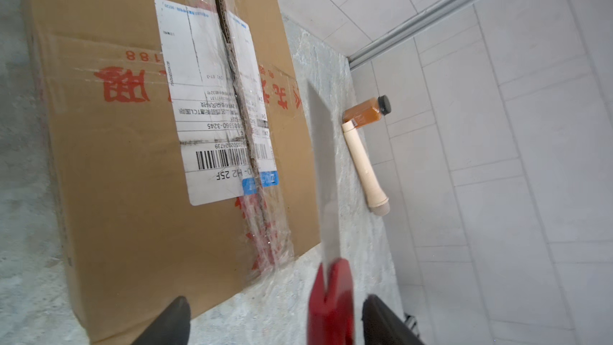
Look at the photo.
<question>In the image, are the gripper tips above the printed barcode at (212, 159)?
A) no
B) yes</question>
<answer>A</answer>
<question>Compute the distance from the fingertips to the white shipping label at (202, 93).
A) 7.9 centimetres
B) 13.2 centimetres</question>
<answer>B</answer>
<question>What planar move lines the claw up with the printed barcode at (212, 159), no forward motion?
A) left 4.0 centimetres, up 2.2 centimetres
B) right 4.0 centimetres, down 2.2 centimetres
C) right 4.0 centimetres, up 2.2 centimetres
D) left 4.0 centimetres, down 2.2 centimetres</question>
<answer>A</answer>
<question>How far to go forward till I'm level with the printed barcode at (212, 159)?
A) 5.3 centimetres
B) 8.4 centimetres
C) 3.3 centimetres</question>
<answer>B</answer>
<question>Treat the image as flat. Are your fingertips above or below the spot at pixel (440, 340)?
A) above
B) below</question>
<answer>A</answer>
